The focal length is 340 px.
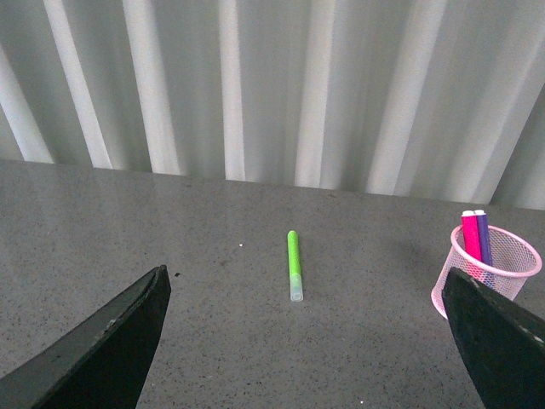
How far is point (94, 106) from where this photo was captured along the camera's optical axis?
2.083 ft

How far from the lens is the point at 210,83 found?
63.1cm

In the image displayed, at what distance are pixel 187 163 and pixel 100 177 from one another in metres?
0.18

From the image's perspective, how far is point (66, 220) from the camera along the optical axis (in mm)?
556

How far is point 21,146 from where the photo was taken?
2.354ft

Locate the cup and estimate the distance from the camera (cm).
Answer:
[490, 276], 35.8 cm

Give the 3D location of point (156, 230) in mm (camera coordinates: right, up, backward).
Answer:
(-187, -34, -543)

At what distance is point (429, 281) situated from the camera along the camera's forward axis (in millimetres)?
472

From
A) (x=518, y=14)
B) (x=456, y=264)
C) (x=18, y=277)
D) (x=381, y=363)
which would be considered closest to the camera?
(x=381, y=363)

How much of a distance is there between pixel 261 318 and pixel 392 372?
0.15 metres

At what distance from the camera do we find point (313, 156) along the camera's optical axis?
0.65 metres

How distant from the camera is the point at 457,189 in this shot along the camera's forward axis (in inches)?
26.57

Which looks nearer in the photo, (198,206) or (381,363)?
(381,363)

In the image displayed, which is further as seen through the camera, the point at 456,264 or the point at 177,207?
the point at 177,207

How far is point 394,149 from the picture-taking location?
0.63 m

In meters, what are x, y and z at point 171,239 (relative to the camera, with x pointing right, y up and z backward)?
(-0.157, -0.046, -0.525)

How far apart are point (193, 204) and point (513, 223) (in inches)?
22.94

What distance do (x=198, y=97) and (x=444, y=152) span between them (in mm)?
494
